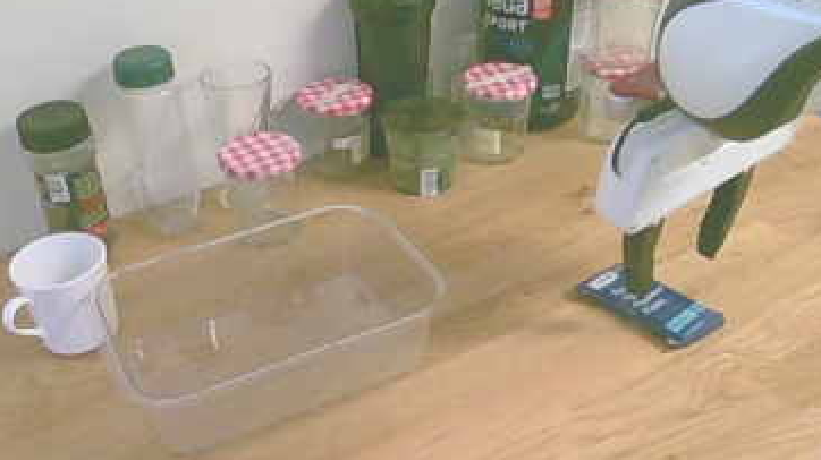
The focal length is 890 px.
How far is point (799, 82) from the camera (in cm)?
45.0
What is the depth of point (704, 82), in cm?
48.4
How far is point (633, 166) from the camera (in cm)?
62.0
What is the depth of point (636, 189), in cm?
62.6
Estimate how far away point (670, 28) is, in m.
0.498
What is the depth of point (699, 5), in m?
0.478
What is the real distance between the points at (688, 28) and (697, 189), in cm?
21.8
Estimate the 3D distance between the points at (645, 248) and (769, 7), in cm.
27.6
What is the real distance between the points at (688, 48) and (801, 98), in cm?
6.3
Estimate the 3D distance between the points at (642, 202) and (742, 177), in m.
0.139
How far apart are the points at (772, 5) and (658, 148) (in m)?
0.177
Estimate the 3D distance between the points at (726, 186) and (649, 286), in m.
0.103
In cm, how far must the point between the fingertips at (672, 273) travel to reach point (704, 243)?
4.2
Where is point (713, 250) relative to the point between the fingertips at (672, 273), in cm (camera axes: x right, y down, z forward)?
3.7, -2.0, 0.4
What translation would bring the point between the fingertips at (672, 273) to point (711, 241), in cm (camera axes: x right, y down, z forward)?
3.4, -2.7, 0.2
